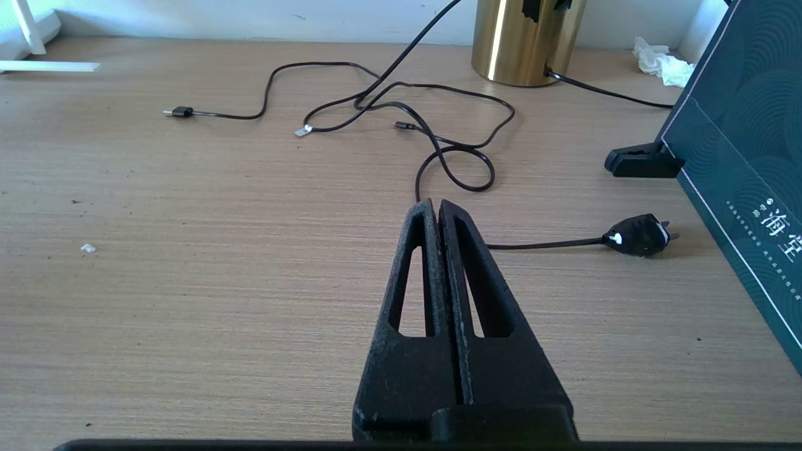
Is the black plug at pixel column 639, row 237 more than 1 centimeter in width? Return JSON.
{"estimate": true}
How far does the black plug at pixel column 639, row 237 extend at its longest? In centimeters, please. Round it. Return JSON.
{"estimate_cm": 5}
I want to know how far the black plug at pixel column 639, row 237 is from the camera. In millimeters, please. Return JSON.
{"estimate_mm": 304}
